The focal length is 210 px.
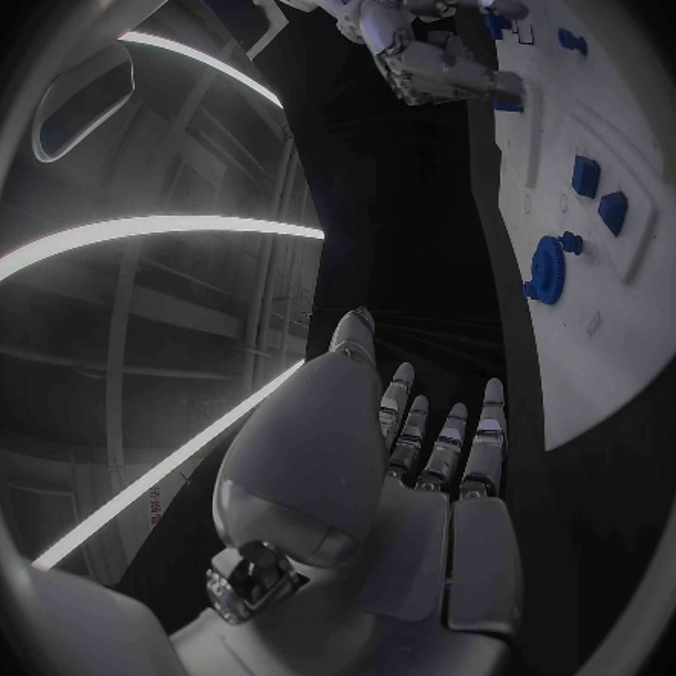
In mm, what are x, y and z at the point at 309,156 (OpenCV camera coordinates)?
(-230, -1177, 1415)

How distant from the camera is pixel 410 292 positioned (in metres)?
1.325

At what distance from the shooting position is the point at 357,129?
112.6 centimetres

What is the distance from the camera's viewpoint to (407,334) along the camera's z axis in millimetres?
1232

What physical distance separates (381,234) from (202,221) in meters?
1.469

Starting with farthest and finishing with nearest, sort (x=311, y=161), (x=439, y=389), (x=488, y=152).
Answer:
(x=311, y=161) → (x=439, y=389) → (x=488, y=152)

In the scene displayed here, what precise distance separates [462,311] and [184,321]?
269.5 centimetres

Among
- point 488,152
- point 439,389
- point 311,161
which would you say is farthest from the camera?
point 311,161

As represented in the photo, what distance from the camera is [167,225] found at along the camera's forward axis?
1152mm

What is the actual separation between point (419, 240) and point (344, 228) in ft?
2.206

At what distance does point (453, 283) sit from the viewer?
1145 millimetres

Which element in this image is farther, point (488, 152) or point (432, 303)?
point (432, 303)

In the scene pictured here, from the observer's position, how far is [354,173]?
134.9 centimetres

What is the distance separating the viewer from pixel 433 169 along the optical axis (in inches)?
41.78

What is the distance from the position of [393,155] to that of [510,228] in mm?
1204

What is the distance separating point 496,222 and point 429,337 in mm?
852

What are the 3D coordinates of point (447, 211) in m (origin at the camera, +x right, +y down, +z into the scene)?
(0.726, -0.681, 1.161)

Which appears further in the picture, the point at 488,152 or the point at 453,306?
the point at 453,306

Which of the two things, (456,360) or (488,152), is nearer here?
(488,152)

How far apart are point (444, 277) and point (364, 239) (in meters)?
0.726

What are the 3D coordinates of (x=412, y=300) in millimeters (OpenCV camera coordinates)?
(494, -203, 1307)

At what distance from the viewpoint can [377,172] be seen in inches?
49.68

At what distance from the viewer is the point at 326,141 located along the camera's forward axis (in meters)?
1.276
